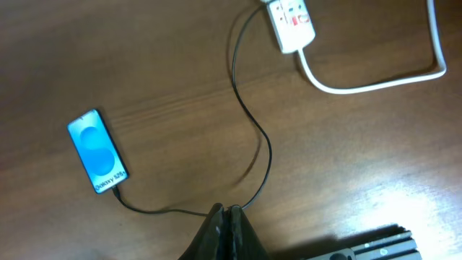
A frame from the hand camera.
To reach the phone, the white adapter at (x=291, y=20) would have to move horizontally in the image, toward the left.
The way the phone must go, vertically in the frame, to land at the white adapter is up.
